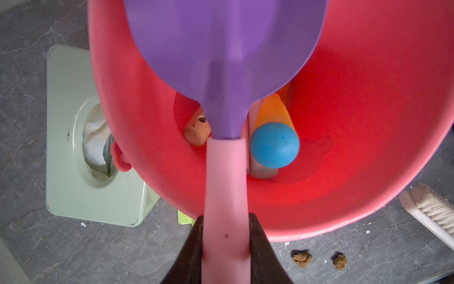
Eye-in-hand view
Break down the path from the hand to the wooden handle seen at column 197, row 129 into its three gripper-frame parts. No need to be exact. left by 25 mm, up by 31 mm and forward by 62 mm
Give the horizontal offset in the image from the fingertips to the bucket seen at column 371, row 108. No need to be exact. right by 118 mm
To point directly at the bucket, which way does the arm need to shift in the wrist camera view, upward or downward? up
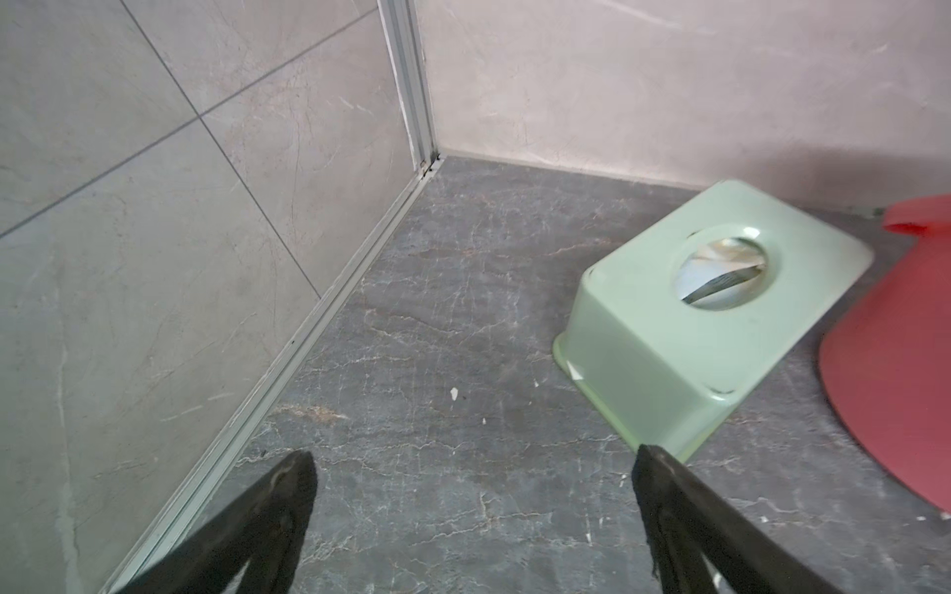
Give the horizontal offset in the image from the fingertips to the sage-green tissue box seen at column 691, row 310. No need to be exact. right by 131 mm
